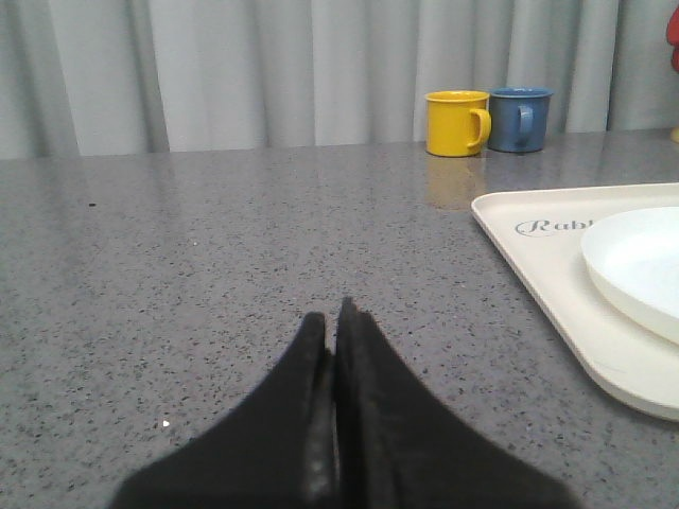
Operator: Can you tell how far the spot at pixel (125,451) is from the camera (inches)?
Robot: 8.4 in
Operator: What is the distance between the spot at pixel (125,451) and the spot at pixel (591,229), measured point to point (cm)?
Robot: 29.8 cm
